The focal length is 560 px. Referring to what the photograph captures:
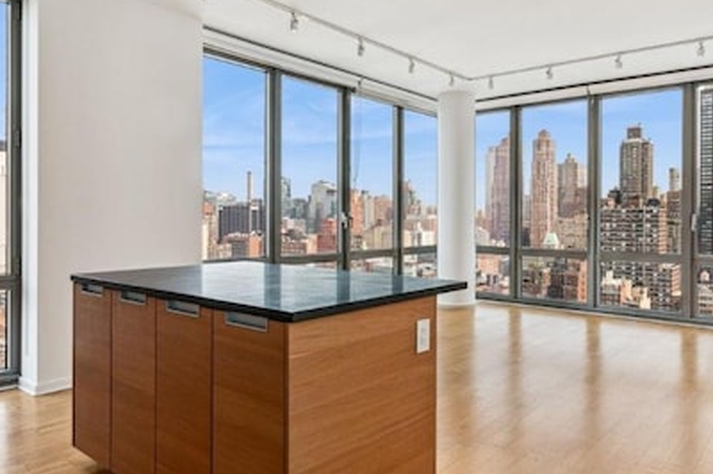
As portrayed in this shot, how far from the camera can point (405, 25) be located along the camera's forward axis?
15.8ft

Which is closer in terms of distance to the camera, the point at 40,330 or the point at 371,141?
the point at 40,330

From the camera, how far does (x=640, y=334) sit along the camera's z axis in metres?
5.36

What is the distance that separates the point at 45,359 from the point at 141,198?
1.26m

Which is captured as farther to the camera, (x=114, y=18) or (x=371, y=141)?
(x=371, y=141)

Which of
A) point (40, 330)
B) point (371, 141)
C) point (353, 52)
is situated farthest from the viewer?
point (371, 141)

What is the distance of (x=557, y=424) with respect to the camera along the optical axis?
10.2 ft

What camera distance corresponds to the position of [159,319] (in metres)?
2.24

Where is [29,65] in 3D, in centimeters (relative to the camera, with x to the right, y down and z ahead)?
(-216, -116, 412)

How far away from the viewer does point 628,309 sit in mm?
6310

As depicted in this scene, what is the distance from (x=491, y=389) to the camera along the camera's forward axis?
3790mm

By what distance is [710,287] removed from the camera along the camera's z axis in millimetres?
5656

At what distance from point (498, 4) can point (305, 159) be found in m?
2.77

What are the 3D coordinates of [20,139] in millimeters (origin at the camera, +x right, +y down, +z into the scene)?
(-2262, -671, 4210)

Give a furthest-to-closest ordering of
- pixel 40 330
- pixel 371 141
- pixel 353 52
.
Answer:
pixel 371 141 → pixel 353 52 → pixel 40 330

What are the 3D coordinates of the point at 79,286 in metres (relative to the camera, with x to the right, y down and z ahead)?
(-1.25, 0.22, 2.79)

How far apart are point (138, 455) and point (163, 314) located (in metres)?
0.63

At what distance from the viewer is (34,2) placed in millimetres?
4032

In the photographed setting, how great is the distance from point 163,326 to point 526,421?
2.08 metres

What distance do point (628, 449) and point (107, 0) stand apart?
176 inches

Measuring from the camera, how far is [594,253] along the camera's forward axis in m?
6.61

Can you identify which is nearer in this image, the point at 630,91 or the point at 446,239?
the point at 630,91

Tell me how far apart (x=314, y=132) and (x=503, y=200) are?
293cm
